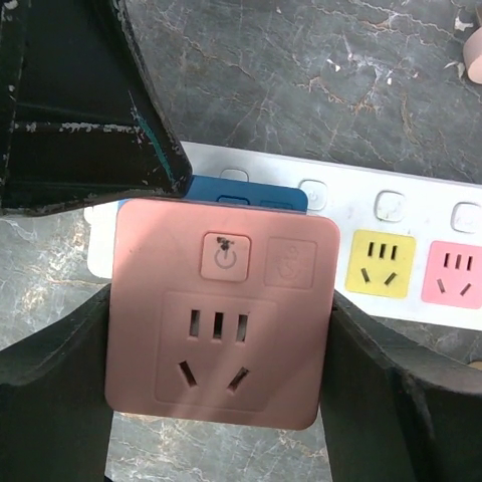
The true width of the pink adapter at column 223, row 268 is 5.8 centimeters.
